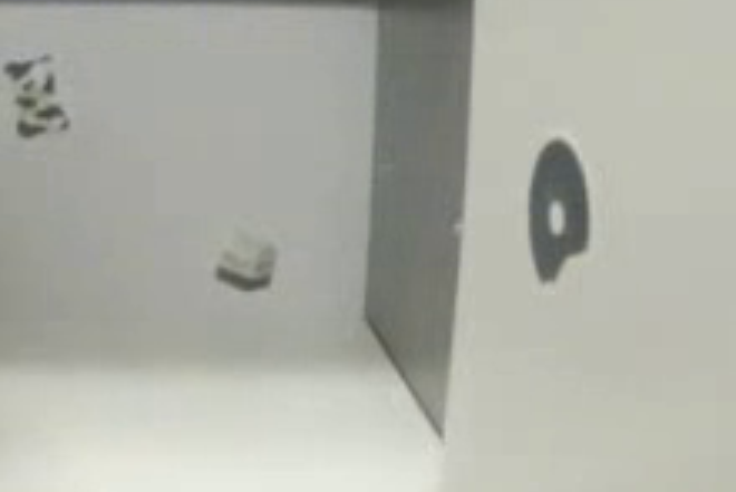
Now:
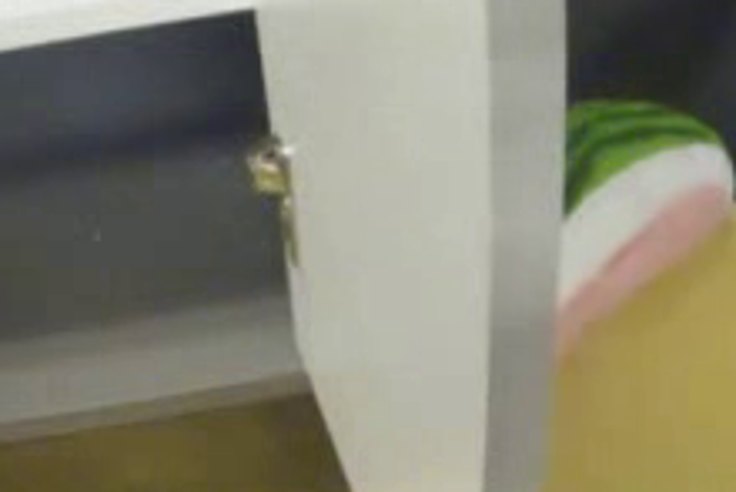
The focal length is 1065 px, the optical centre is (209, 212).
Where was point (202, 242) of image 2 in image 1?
out of view
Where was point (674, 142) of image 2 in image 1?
out of view
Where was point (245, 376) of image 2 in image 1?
out of view
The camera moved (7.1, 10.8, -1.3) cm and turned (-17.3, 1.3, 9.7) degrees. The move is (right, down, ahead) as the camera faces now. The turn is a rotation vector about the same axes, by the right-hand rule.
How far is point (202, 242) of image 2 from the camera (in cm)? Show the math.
Match in image 1: out of view, so can't triangulate
Depth ≈ 64.8 cm
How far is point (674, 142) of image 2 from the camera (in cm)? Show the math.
Match in image 1: out of view, so can't triangulate
Depth ≈ 61.0 cm
